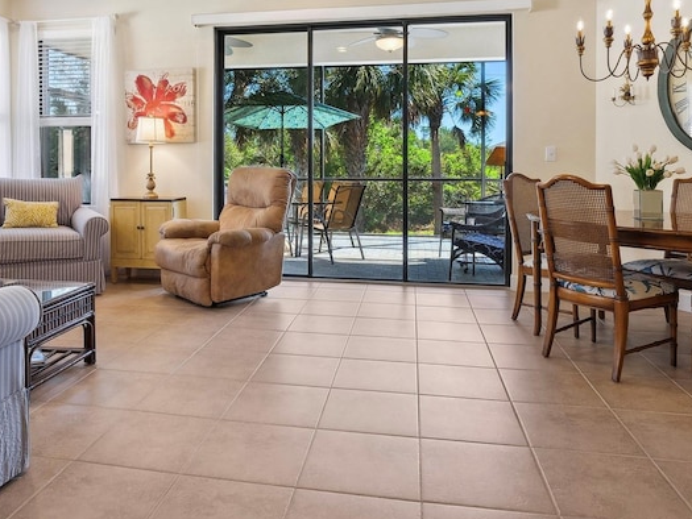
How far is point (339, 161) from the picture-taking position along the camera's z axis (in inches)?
200

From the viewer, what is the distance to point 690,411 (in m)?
2.24

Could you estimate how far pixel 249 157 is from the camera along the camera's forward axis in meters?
5.21

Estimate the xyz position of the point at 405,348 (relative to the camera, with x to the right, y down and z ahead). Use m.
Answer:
(0.33, 0.50, 3.07)

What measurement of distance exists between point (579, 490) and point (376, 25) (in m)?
4.25

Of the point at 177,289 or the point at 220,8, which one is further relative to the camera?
the point at 220,8

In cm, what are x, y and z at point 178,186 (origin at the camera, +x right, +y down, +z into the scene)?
(-160, -70, 516)

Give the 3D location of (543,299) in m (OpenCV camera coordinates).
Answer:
(1.56, 0.32, 4.34)

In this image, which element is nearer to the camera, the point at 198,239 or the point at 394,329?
the point at 394,329

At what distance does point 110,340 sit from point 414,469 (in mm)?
2118

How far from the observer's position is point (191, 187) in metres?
5.15

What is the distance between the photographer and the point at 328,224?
5.19m

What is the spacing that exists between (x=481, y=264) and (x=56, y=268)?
11.8ft

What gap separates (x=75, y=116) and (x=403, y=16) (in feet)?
10.7

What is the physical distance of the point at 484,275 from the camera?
4970 mm

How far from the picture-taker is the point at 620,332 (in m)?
2.56

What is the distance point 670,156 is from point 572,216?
1.98m

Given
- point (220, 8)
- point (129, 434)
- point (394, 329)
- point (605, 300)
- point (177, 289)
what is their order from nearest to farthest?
point (129, 434) < point (605, 300) < point (394, 329) < point (177, 289) < point (220, 8)

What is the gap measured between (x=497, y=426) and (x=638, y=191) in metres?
1.82

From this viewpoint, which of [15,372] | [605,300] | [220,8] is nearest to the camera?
[15,372]

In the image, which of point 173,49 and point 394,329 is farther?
point 173,49

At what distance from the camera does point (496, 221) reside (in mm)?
4897

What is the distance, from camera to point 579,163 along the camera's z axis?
14.9ft
